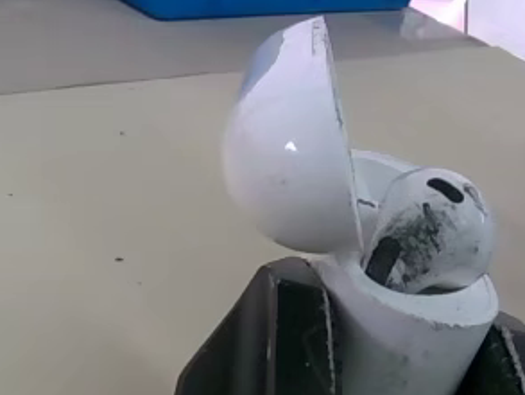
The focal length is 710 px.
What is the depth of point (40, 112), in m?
0.295
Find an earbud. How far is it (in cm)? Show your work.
Location: (434, 236)
Endpoints: (378, 217), (491, 252)
Apparent span = sqrt((491 - 378)^2 + (252 - 217)^2) = 118 px
Actual span: about 1.3 cm
Depth = focal length * actual span / apparent span = 710 * 1.3 / 118 = 7.8 cm
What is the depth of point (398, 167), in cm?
8.4
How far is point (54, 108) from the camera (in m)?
0.299
